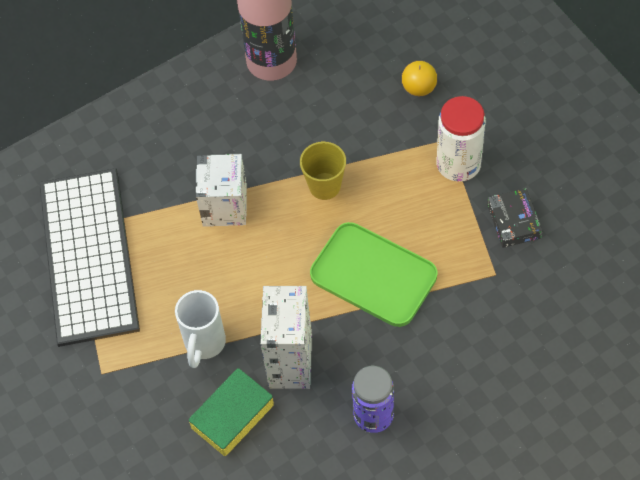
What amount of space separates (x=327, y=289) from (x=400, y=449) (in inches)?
11.27

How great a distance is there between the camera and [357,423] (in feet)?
7.15

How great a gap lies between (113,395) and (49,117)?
4.565 ft

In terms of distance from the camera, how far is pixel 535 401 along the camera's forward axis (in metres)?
2.20

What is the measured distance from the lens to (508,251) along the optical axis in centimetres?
232.2

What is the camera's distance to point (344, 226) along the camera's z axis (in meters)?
2.35

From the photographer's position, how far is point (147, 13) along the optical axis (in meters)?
3.61

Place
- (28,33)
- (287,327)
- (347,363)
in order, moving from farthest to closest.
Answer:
1. (28,33)
2. (347,363)
3. (287,327)

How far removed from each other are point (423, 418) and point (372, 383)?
148 mm

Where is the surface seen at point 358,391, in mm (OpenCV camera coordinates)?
(55, 218, 2081)

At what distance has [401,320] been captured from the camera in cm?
226.6

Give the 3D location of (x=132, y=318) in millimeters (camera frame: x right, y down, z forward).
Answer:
(-294, 123, 2275)

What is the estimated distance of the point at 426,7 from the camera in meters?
2.56

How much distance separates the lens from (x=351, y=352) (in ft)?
7.38

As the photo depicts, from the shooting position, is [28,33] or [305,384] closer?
[305,384]

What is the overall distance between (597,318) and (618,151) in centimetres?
31.1

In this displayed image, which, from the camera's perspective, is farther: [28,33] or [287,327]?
[28,33]
